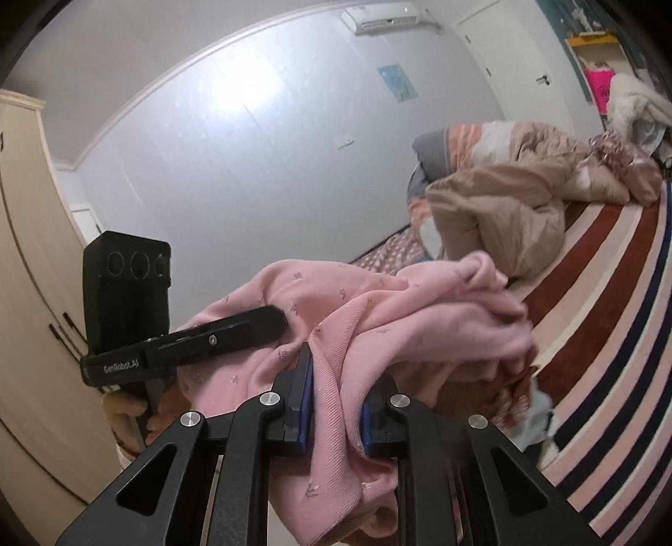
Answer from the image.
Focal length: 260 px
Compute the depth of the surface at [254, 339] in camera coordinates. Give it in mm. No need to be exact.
Roughly 125 mm.
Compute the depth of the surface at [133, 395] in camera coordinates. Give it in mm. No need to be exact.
Roughly 132 mm.
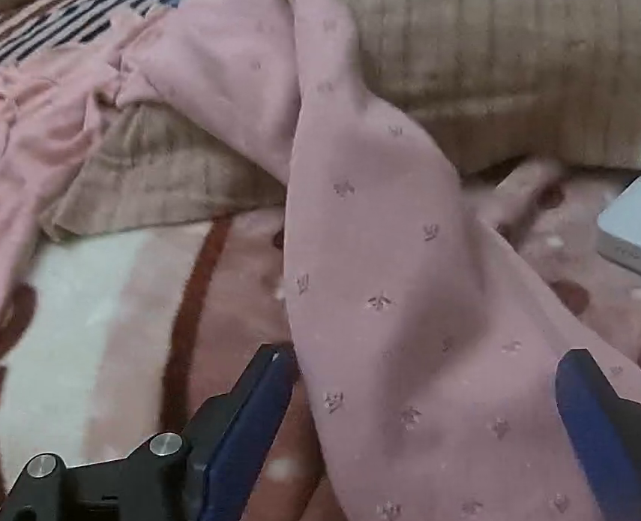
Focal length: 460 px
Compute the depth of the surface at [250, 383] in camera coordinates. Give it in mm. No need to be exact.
Roughly 97 mm.
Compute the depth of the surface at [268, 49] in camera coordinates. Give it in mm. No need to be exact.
Roughly 168 mm.
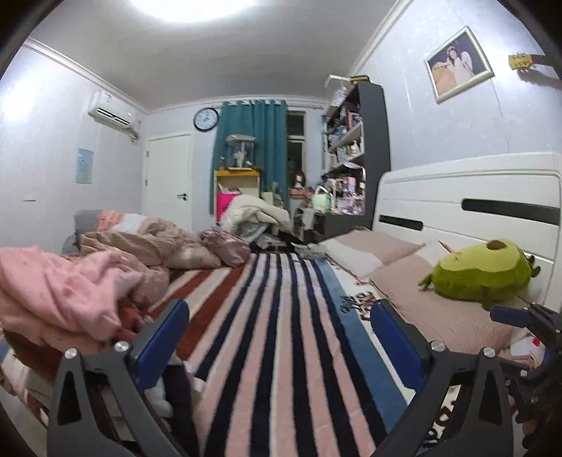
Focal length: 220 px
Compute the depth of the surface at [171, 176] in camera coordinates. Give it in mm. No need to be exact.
Roughly 3004 mm.
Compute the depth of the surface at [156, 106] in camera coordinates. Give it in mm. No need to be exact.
Roughly 2730 mm.
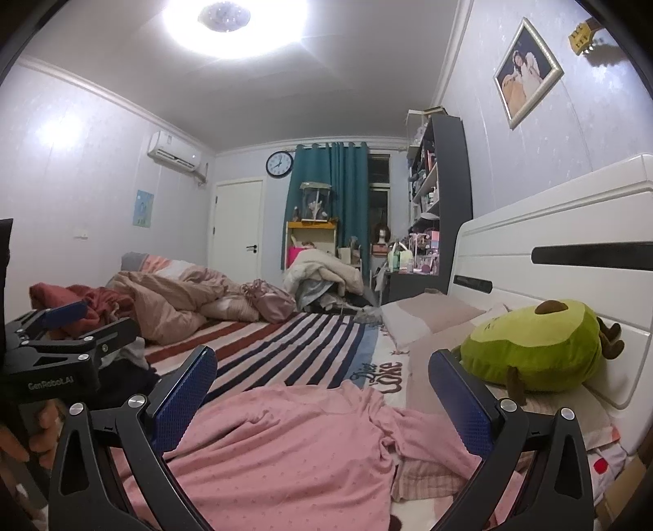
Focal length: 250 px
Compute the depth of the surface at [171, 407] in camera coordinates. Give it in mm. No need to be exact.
Roughly 75 mm.
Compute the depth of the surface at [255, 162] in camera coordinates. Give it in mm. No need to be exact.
Roughly 3454 mm.
